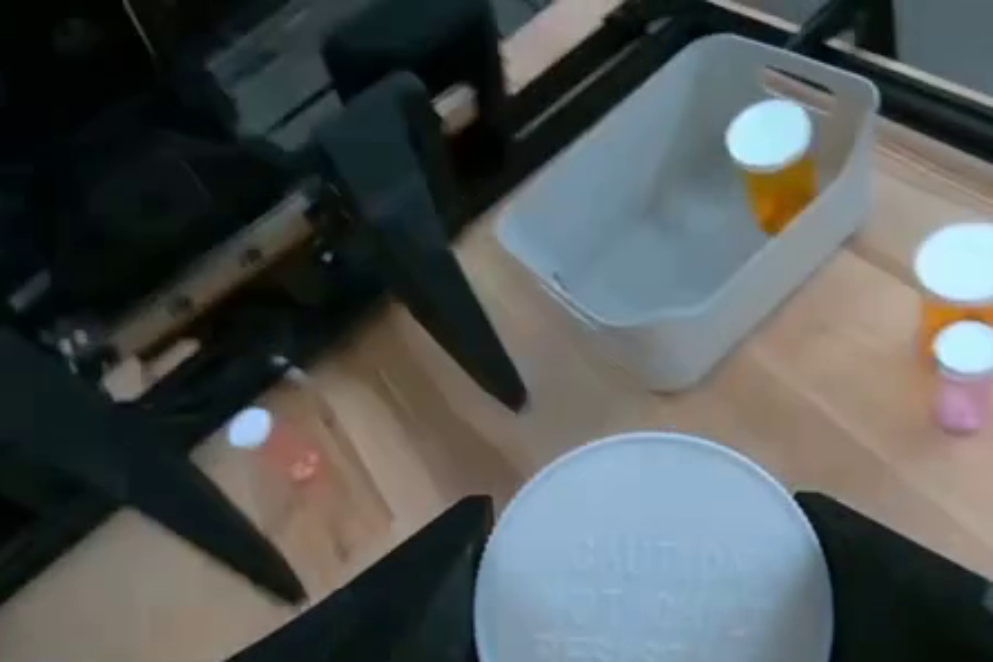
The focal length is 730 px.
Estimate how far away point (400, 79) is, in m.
0.179
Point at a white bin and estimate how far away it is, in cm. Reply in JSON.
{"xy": [641, 244], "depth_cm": 48.4}
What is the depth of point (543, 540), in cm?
9.1
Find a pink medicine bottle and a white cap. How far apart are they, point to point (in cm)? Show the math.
Pink medicine bottle: at (967, 346), depth ≈ 30.7 cm
White cap: at (770, 130), depth ≈ 40.2 cm
Gap in the image plane ≈ 14.1 cm
Depth gap = 40.2 - 30.7 = 9.5 cm
Straight-line distance = √(gap in the image plane² + depth gap²) = √(14.1² + 9.5²) = 17.0 cm
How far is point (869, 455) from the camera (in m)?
0.360
